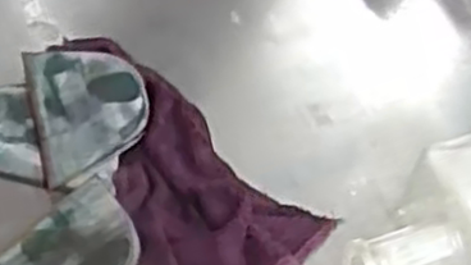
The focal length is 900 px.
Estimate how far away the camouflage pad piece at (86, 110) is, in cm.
46.6
